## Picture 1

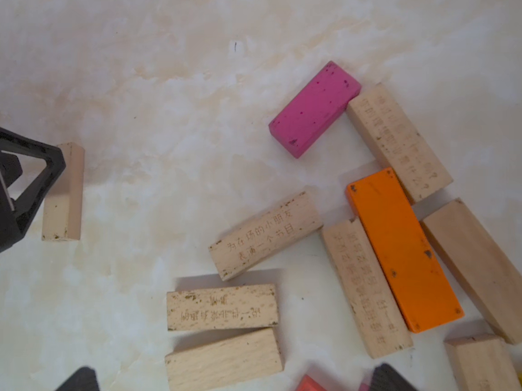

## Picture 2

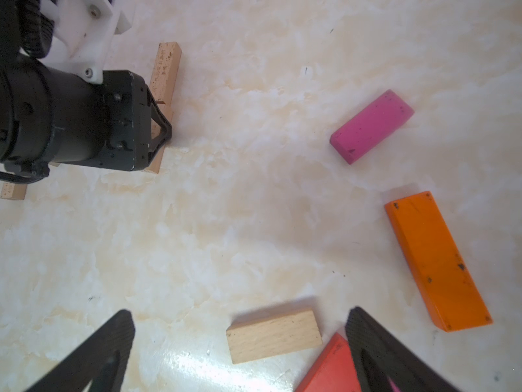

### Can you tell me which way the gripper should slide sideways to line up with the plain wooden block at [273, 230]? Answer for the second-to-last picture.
right

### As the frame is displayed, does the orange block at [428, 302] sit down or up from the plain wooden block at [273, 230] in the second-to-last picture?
down

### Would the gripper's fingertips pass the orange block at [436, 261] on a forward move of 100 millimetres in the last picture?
yes

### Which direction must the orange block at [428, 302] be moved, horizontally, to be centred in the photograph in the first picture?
left

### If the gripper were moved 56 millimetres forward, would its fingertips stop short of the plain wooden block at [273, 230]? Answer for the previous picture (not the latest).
yes

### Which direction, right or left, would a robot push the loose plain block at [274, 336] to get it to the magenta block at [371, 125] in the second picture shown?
right

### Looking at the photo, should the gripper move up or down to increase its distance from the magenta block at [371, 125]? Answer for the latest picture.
down

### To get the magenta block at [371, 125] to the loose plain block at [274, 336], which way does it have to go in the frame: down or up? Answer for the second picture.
down

